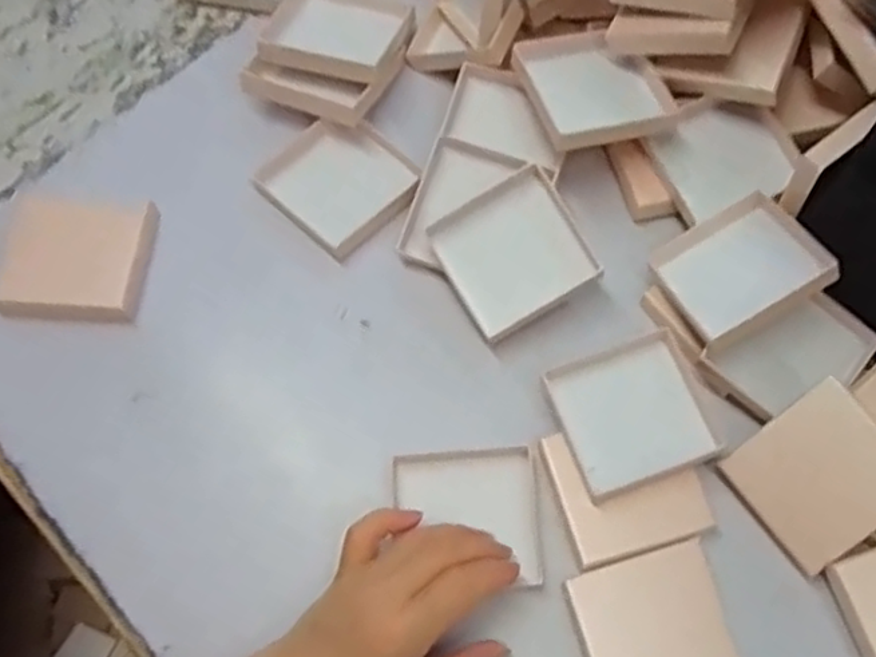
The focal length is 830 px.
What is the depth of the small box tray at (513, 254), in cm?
46.4
